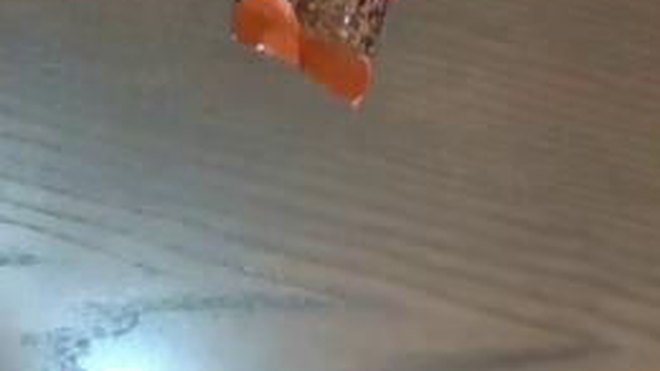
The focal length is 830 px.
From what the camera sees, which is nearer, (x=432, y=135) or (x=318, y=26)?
(x=318, y=26)

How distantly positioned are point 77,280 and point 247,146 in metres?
0.076

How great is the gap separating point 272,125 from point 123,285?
0.077 m

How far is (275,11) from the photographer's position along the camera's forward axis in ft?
0.844

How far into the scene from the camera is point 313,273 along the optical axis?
0.991 feet

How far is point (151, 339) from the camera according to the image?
0.292 metres

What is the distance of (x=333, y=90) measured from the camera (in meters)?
0.267

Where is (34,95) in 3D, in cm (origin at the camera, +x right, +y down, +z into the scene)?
(-9.7, -2.9, 25.9)

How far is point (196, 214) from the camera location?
0.285 metres

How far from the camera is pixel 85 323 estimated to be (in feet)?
0.931

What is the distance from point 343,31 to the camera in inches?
10.09

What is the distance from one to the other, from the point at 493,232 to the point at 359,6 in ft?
0.355

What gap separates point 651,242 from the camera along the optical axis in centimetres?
33.6

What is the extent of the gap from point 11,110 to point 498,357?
205mm

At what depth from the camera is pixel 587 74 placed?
311 millimetres

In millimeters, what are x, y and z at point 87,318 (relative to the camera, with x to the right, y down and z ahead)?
(-86, 47, 284)

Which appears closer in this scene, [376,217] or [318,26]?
[318,26]

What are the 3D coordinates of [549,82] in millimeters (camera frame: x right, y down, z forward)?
(77, -37, 307)

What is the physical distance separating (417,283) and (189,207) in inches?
3.60

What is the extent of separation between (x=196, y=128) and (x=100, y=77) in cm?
3.6
